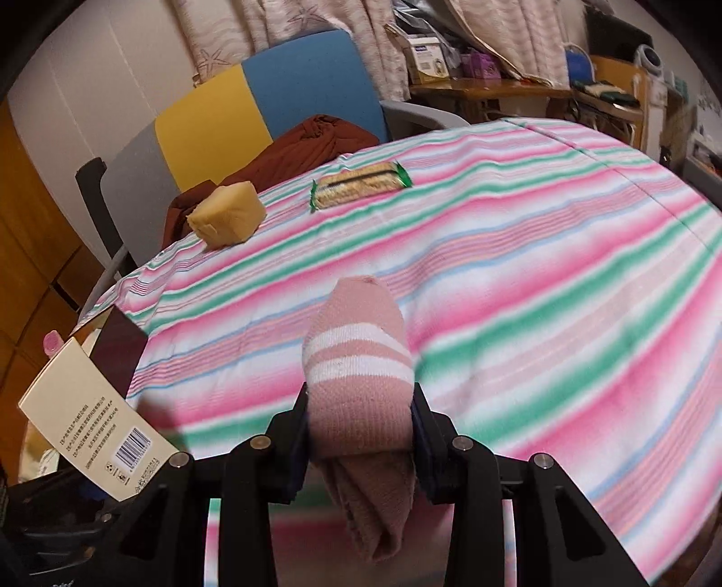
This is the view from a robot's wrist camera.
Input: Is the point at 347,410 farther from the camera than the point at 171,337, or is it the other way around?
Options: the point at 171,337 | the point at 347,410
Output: the point at 171,337
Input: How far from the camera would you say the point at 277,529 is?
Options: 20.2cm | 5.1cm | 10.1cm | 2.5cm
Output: 10.1cm
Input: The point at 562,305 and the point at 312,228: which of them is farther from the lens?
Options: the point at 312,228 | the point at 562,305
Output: the point at 312,228
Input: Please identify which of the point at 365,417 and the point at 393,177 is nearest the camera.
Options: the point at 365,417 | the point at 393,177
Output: the point at 365,417
